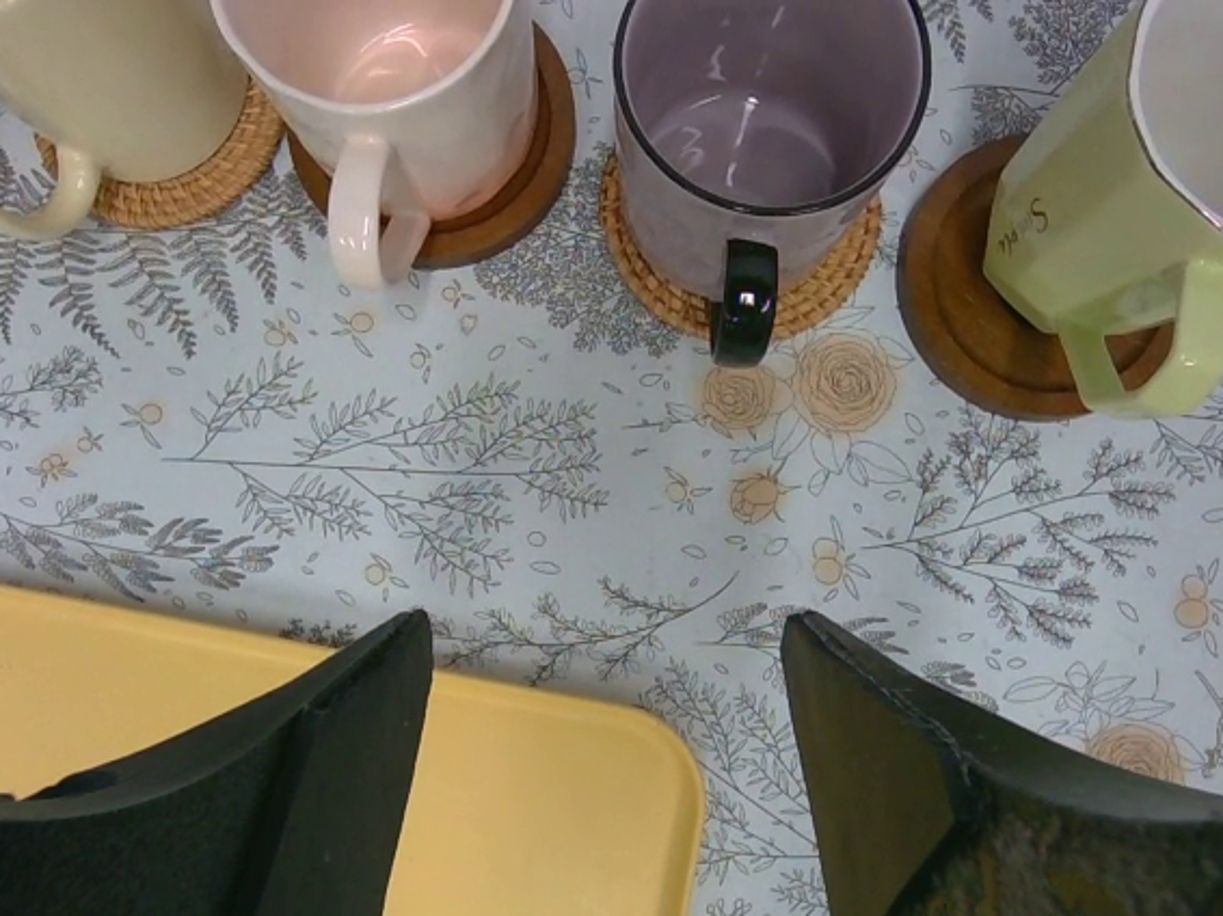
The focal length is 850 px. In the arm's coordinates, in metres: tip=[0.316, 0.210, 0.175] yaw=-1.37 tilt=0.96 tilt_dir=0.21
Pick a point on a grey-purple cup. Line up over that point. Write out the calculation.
Grey-purple cup: pixel (768, 113)
Going straight down, the gripper lands at: (618, 618)
Gap right in the picture ≈ 0.055 m
Gap up in the picture ≈ 0.186 m
Picture right, in the arm's axes = (cos(yaw), sin(yaw)) = (cos(-1.37), sin(-1.37)) = (0.199, -0.980)
Picture up, in the arm's axes = (-sin(yaw), cos(yaw)) = (0.980, 0.199)
Move = gap right × picture right + gap up × picture up = 0.055 × (0.199, -0.980) + 0.186 × (0.980, 0.199) = (0.193, -0.017) m
Goal = tip + move = (0.316, 0.210) + (0.193, -0.017) = (0.509, 0.193) m
Length of the move = √(0.193² + (-0.017)²) = 0.194 m
Already lined up (within 0.02 m)? 0.194 ≥ 0.02, so no
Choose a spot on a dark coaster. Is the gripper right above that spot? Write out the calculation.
Dark coaster: pixel (984, 351)
Going straight down, the gripper lands at: (618, 618)
Gap right in the picture ≈ 0.136 m
Gap up in the picture ≈ 0.099 m
Picture right, in the arm's axes = (cos(yaw), sin(yaw)) = (cos(-1.37), sin(-1.37)) = (0.199, -0.980)
Picture up, in the arm's axes = (-sin(yaw), cos(yaw)) = (0.980, 0.199)
Move = gap right × picture right + gap up × picture up = 0.136 × (0.199, -0.980) + 0.099 × (0.980, 0.199) = (0.124, -0.114) m
Goal = tip + move = (0.316, 0.210) + (0.124, -0.114) = (0.440, 0.096) m
Length of the move = √(0.124² + (-0.114)²) = 0.168 m
Lined up (within 0.02 m)? 0.168 ≥ 0.02, so no
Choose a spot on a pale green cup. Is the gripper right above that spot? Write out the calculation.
Pale green cup: pixel (1144, 210)
Going straight down, the gripper lands at: (618, 618)
Gap right in the picture ≈ 0.136 m
Gap up in the picture ≈ 0.105 m
Picture right, in the arm's axes = (cos(yaw), sin(yaw)) = (cos(-1.37), sin(-1.37)) = (0.199, -0.980)
Picture up, in the arm's axes = (-sin(yaw), cos(yaw)) = (0.980, 0.199)
Move = gap right × picture right + gap up × picture up = 0.136 × (0.199, -0.980) + 0.105 × (0.980, 0.199) = (0.130, -0.112) m
Goal = tip + move = (0.316, 0.210) + (0.130, -0.112) = (0.446, 0.098) m
Length of the move = √(0.130² + (-0.112)²) = 0.172 m
Lined up (within 0.02 m)? 0.172 ≥ 0.02, so no
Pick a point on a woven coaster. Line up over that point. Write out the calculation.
Woven coaster: pixel (826, 290)
Going straight down, the gripper lands at: (618, 618)
Gap right in the picture ≈ 0.078 m
Gap up in the picture ≈ 0.123 m
Picture right, in the arm's axes = (cos(yaw), sin(yaw)) = (cos(-1.37), sin(-1.37)) = (0.199, -0.980)
Picture up, in the arm's axes = (-sin(yaw), cos(yaw)) = (0.980, 0.199)
Move = gap right × picture right + gap up × picture up = 0.078 × (0.199, -0.980) + 0.123 × (0.980, 0.199) = (0.136, -0.052) m
Goal = tip + move = (0.316, 0.210) + (0.136, -0.052) = (0.452, 0.158) m
Length of the move = √(0.136² + (-0.052)²) = 0.146 m
Already lined up (within 0.02 m)? 0.146 ≥ 0.02, so no
